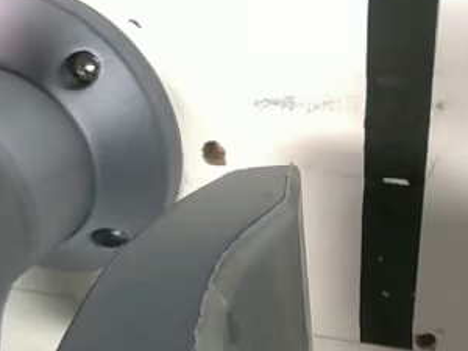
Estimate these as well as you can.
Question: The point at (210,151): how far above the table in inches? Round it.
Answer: 0 inches.

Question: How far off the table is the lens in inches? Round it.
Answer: 7 inches.

